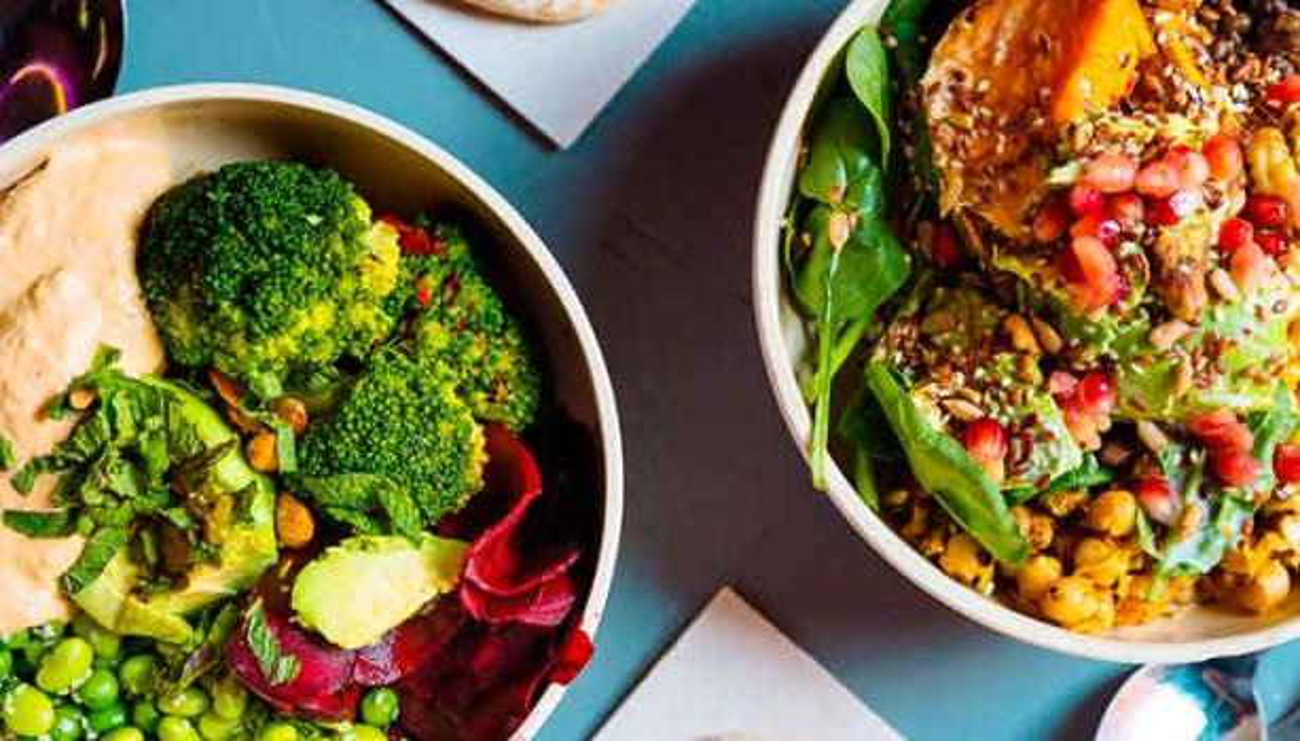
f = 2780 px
camera-to-red beet slice at (312, 674) distance - 0.62 metres
lens-to-herb garnish at (269, 648) distance - 0.62 metres
spatial distance the baby spinach leaf at (949, 471) to the red beet slice at (312, 674) - 0.15 metres
camera range to the avocado slice at (221, 530) - 0.61 metres
camera-to-broccoli floret at (267, 269) distance - 0.61 metres
distance camera to the baby spinach leaf at (949, 471) - 0.62 metres
camera-to-spot at (291, 396) distance - 0.63 metres
the spot at (109, 301) depth estimate - 0.61 metres
